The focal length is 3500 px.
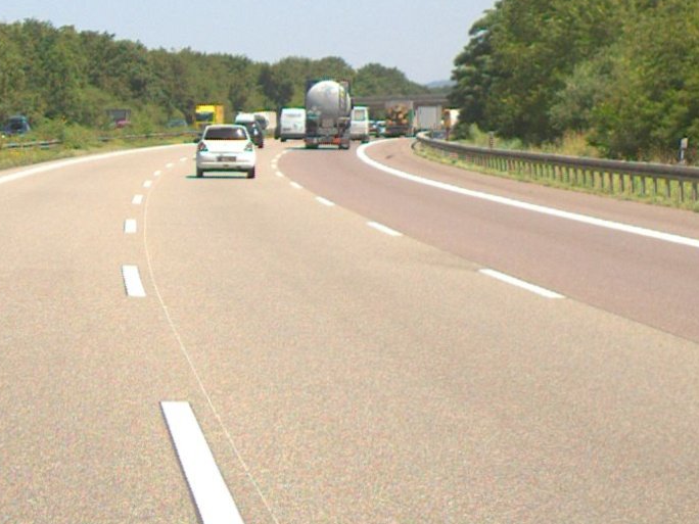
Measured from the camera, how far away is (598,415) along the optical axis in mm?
19067

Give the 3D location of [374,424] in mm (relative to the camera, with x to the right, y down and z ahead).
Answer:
(127, 840, 18305)

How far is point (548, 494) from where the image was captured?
1490 cm

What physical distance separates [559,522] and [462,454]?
2721 millimetres

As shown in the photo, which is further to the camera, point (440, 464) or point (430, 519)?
point (440, 464)

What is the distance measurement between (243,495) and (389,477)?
1.27m

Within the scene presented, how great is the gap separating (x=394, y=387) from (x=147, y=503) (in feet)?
21.4

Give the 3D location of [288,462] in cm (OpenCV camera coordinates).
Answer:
(-28, 91, 1613)

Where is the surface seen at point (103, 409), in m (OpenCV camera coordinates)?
(-1.33, 0.79, 18.86)

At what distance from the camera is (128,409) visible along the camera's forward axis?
18.9 m

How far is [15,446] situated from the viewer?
16782mm

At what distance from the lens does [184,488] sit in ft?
49.0

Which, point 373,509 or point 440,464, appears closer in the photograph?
point 373,509

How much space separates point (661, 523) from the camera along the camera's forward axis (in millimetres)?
13949

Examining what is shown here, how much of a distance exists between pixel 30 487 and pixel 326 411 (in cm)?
458

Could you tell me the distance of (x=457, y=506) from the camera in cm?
1447

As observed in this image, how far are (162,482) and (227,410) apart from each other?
13.2 ft

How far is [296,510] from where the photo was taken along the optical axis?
1409cm

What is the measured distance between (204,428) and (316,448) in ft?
3.33

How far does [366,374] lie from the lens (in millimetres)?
21725
